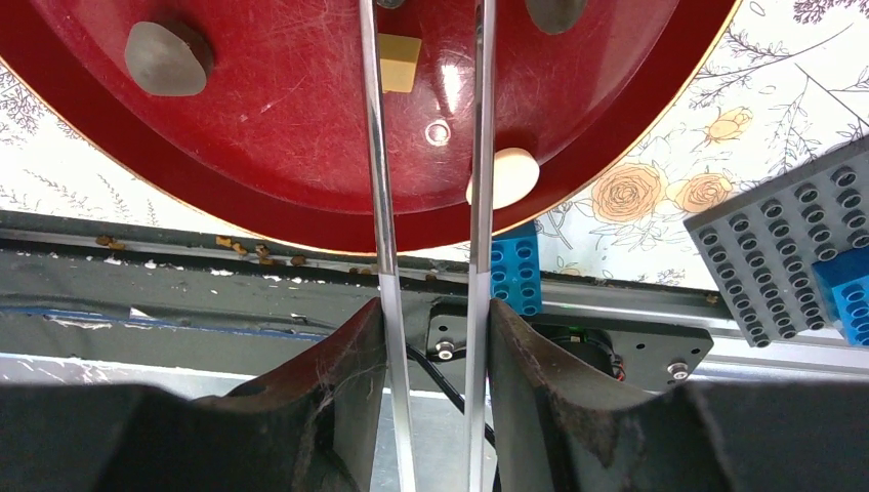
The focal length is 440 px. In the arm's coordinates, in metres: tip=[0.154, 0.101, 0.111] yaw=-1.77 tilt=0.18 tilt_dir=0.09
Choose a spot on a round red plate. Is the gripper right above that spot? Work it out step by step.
Round red plate: at (251, 149)
Going straight down, the gripper lands at: (448, 155)
Offset right in the image ~ -0.104 m
Offset up in the image ~ 0.001 m
Image right, in the arm's axes = (cos(yaw), sin(yaw)) = (cos(-1.77), sin(-1.77)) = (-0.198, -0.980)
Image up, in the arm's axes = (-sin(yaw), cos(yaw)) = (0.980, -0.198)
Move = offset right * image right + offset up * image up = -0.104 * (-0.198, -0.980) + 0.001 * (0.980, -0.198) = (0.022, 0.102) m
Target = tip + move = (0.154, 0.101) + (0.022, 0.102) = (0.176, 0.203) m
Length of the move = sqrt(0.022**2 + 0.102**2) = 0.104 m
Lined up (within 0.02 m)? 0.104 >= 0.02, so no
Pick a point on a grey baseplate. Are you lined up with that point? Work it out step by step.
Grey baseplate: at (791, 222)
Going straight down, the gripper lands at: (448, 155)
Offset right in the image ~ 0.186 m
Offset up in the image ~ -0.033 m
Image right, in the arm's axes = (cos(yaw), sin(yaw)) = (cos(-1.77), sin(-1.77)) = (-0.198, -0.980)
Image up, in the arm's axes = (-sin(yaw), cos(yaw)) = (0.980, -0.198)
Move = offset right * image right + offset up * image up = 0.186 * (-0.198, -0.980) + (-0.033) * (0.980, -0.198) = (-0.069, -0.176) m
Target = tip + move = (0.154, 0.101) + (-0.069, -0.176) = (0.085, -0.075) m
Length of the move = sqrt((-0.069)**2 + (-0.176)**2) = 0.189 m
Lined up (within 0.02 m)? 0.189 >= 0.02, so no
